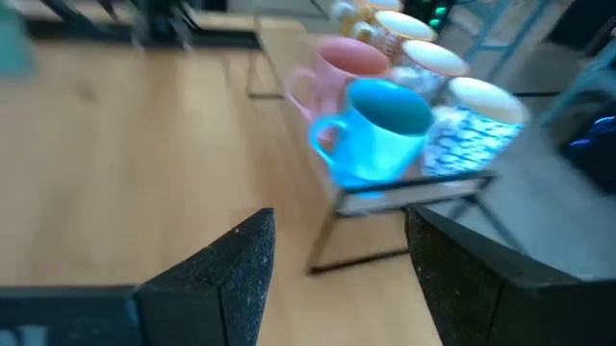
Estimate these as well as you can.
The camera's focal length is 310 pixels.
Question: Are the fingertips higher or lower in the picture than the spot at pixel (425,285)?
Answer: The fingertips are higher in the picture.

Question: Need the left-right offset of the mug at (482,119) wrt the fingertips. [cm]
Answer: Close to 15.8 cm right.

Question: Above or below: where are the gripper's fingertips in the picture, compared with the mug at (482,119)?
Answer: The gripper's fingertips appear below the mug at (482,119) in the picture.

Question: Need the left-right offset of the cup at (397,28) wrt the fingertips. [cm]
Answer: Close to 10.7 cm right.

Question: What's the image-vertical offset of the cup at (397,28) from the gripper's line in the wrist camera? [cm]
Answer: Target offset 9.0 cm up.

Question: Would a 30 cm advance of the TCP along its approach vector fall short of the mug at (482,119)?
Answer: Nope.

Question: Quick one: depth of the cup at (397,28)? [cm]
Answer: Close to 41.1 cm.

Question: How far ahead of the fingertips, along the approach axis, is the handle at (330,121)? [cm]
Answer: The handle at (330,121): 18.2 cm.

